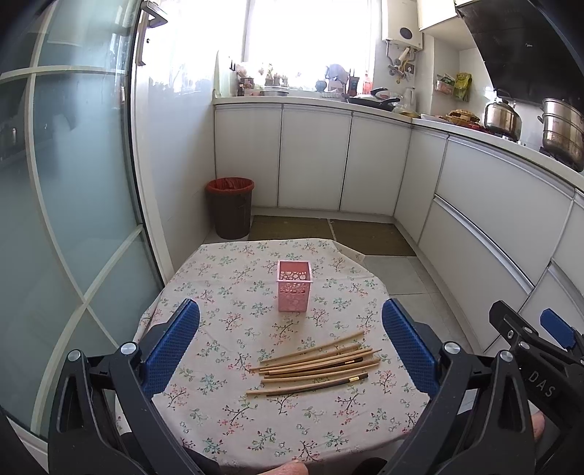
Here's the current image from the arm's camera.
### Before I do anything, I need to know how wide the pink basket is. [inches]
2.7 inches

### Which is farther away in this picture, the bamboo chopstick at pixel (339, 381) or the pink basket?
the pink basket

### What's the real length of the pink basket, longest dimension (inches)?
4.7 inches

